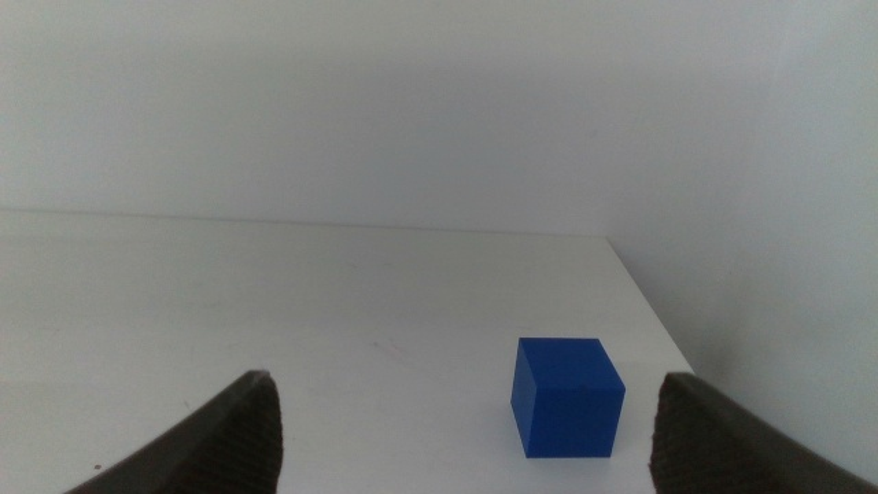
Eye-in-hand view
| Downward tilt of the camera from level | 24 degrees |
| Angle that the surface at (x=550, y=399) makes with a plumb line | 2 degrees |
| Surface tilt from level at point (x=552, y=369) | 2 degrees |
